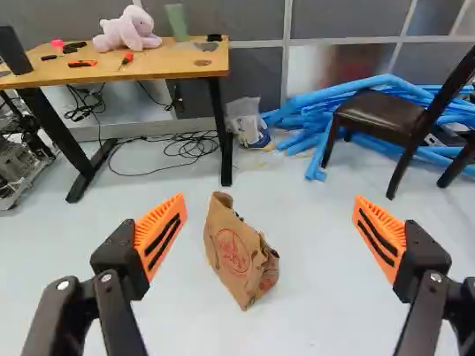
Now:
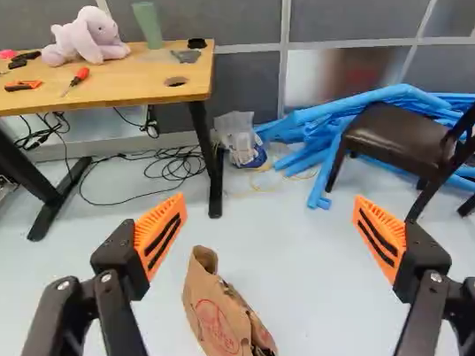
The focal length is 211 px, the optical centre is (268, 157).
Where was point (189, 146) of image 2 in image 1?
[202, 131]
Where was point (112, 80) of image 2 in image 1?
[152, 61]
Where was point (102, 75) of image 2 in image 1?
[141, 59]
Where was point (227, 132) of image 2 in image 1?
[237, 116]
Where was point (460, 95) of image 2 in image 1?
hidden
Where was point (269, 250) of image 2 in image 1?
[272, 210]
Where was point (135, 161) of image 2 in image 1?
[155, 142]
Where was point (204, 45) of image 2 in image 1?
[221, 39]
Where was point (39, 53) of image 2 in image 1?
[85, 43]
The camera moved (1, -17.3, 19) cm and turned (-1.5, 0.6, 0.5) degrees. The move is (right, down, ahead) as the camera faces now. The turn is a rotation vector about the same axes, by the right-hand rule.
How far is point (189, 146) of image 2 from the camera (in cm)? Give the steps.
Match in image 1: (202, 131)
Lens distortion: small
Corrected for the turn = (202, 131) rotated by (1.5, -0.6, -0.5) degrees = (199, 126)
Disparity in y = 126 - 146 = -20 px
Pixels from centre = 126 - 157 = -31 px
Depth = (focal length · move down - pixels from centre · move ahead) / disparity = (211 · (-17.3) - (-31) · 19) / (-20) = (-3650.3 - (-589)) / (-20) = -3061.3 / (-20) = 153.1 cm
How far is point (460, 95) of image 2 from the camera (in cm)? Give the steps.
Match in image 1: hidden, so can't triangulate
Depth by eye ≈ 145.5 cm
